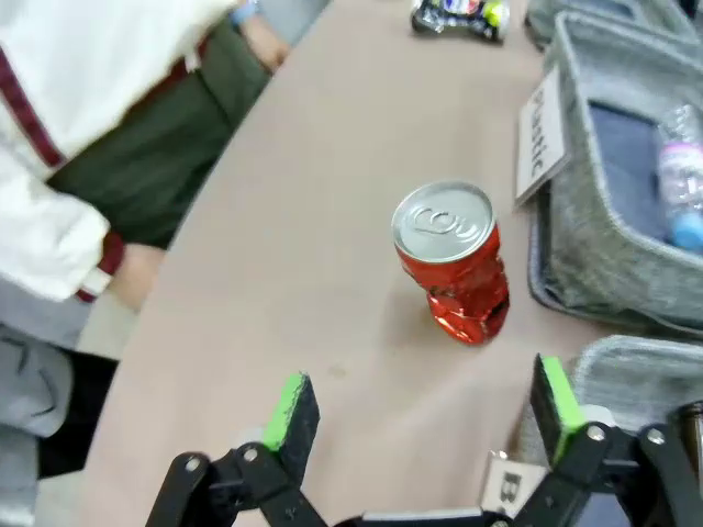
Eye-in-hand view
Query: how much farther is the point at (x=263, y=335) compared to the red can at (x=455, y=265)
Measure in centimeters. Just the number.
Result: 12.3
Query: Let me know whether the point at (x=173, y=277) is farther from the camera than 84 centimetres.
Result: No
Query: Could you figure out which of the point at (x=219, y=511) and the point at (x=44, y=415) is farther away?
Result: point at (x=44, y=415)
Query: Which is the far one, the point at (x=494, y=249) or the point at (x=222, y=253)?
Result: point at (x=222, y=253)
Query: Depth of the point at (x=399, y=145) from the viewer, in centimeters? Just the number.
Result: 36.5
Query: Let me check the distance from the point at (x=399, y=145) to the red can at (x=455, y=265). Measure in centimeters. Just the number.
Result: 22.3
